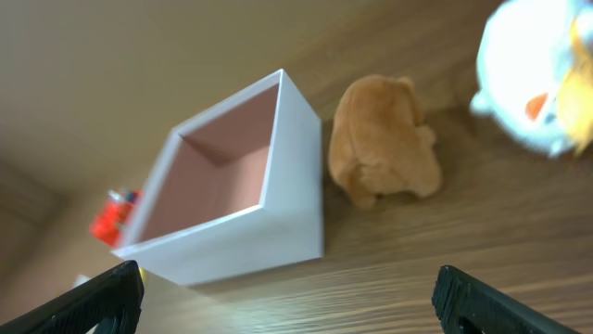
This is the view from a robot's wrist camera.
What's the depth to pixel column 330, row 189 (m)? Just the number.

0.32

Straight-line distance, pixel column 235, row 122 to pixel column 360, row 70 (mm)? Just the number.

190

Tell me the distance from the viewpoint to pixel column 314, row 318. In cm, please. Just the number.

24

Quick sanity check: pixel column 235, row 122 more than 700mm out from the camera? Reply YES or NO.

NO

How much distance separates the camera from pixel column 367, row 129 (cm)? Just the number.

23

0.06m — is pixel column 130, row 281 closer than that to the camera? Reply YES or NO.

NO

